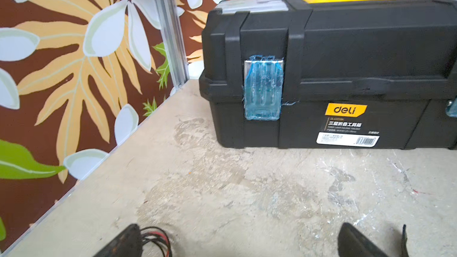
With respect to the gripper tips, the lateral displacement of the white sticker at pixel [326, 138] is 12.4 cm right.
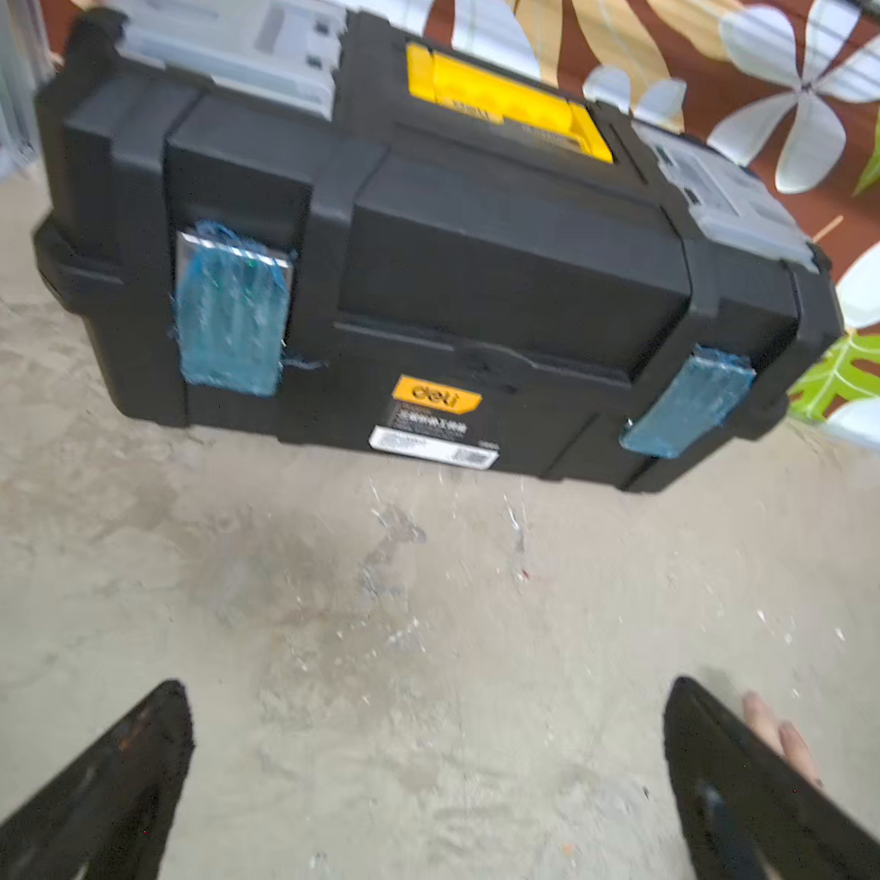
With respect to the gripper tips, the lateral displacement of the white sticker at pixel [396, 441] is 2.4 cm left.
